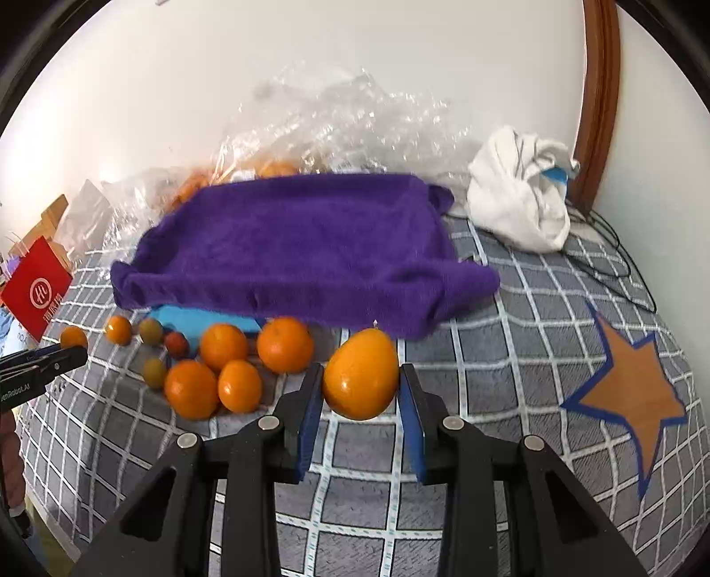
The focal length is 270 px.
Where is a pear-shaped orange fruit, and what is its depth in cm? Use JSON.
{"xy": [360, 375], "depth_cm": 10.3}
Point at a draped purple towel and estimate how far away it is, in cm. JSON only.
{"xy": [301, 248], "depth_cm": 27.8}
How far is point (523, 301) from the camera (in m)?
0.216
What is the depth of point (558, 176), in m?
0.283
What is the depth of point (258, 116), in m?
0.364
